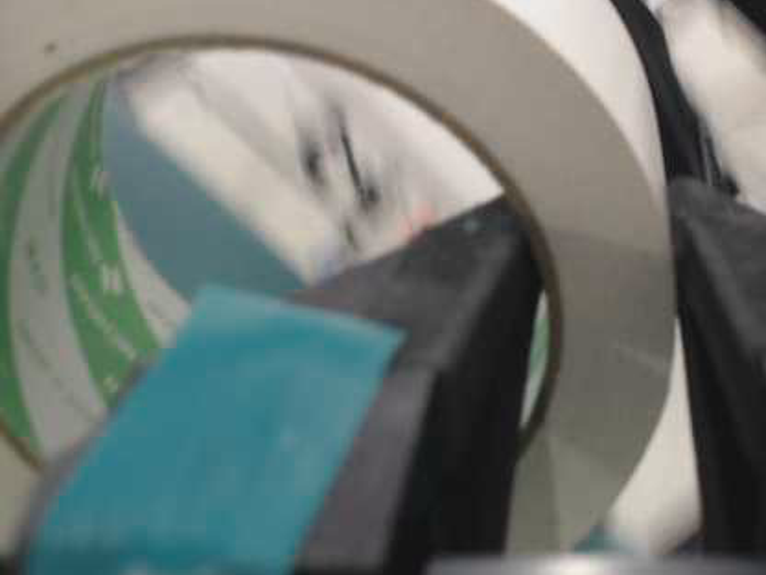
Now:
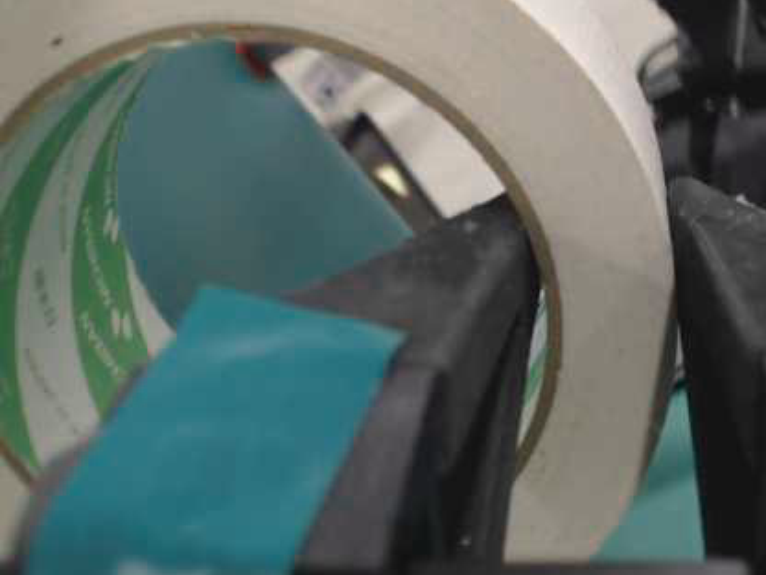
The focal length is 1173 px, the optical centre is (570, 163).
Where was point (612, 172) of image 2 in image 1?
moved
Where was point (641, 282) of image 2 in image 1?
moved
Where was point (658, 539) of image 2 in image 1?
out of view
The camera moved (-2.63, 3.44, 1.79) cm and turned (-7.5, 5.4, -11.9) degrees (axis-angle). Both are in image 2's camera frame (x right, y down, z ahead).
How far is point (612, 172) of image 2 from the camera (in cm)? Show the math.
In image 1: it moved, so can't triangulate
Depth ≈ 13.1 cm
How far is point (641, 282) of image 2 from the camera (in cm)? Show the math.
In image 1: it moved, so can't triangulate
Depth ≈ 13.5 cm
